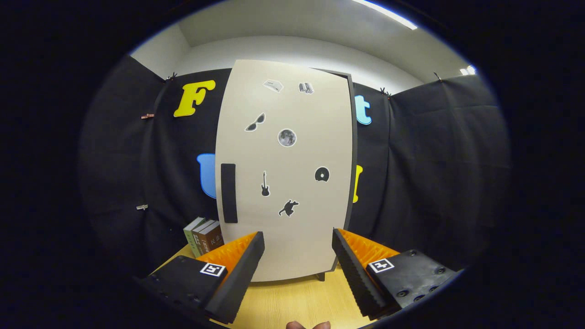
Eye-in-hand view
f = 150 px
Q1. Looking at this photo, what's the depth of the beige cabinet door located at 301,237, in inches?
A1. It's 13.9 inches away.

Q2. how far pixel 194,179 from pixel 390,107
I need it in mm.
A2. They're about 1510 millimeters apart.

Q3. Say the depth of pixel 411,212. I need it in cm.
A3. Approximately 79.6 centimeters.

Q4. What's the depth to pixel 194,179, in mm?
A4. Approximately 733 millimeters.

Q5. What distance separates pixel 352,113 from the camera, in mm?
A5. Looks like 380 millimeters.

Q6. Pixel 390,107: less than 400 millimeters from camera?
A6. No.

